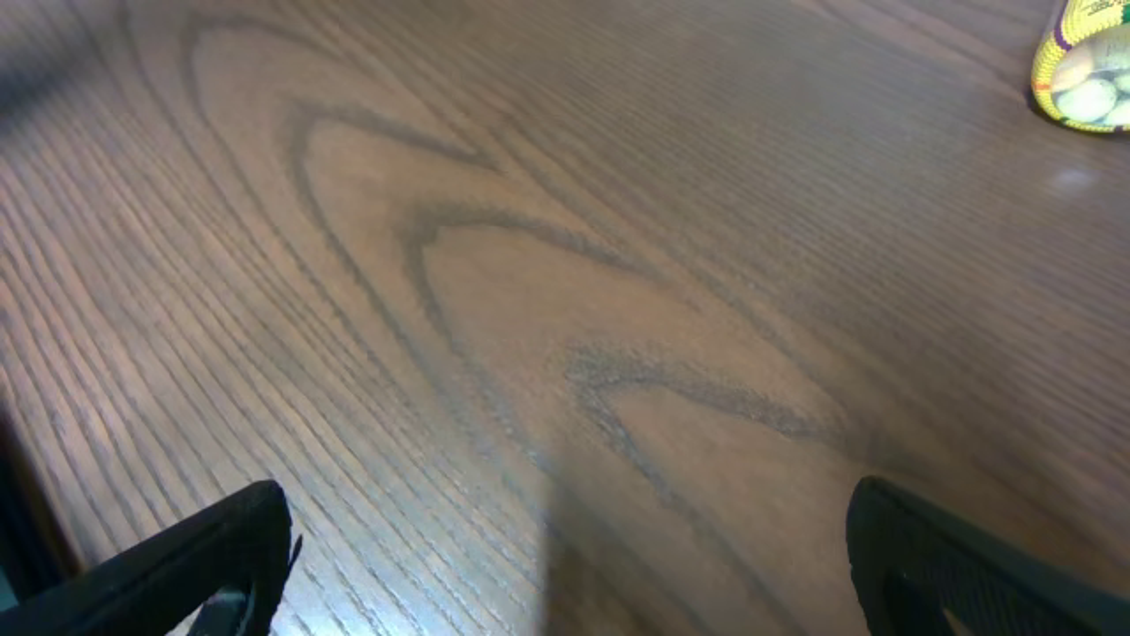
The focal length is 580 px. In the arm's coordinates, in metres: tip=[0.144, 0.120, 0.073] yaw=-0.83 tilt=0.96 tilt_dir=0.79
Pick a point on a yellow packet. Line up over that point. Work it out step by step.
Yellow packet: pixel (1081, 68)
Going straight down, the gripper lands at: (579, 580)
Offset right in the image ≈ 0.199 m
Offset up in the image ≈ 0.179 m
Image right, in the arm's axes = (cos(yaw), sin(yaw)) = (cos(-0.83), sin(-0.83)) = (0.675, -0.738)
Image up, in the arm's axes = (-sin(yaw), cos(yaw)) = (0.738, 0.675)
Move = offset right · image right + offset up · image up = 0.199 · (0.675, -0.738) + 0.179 · (0.738, 0.675) = (0.266, -0.026) m
New position = tip + move = (0.144, 0.120) + (0.266, -0.026) = (0.410, 0.094) m
Length of the move = √(0.266² + (-0.026)²) = 0.267 m
Lined up already (within 0.02 m)? 0.267 ≥ 0.02, so no
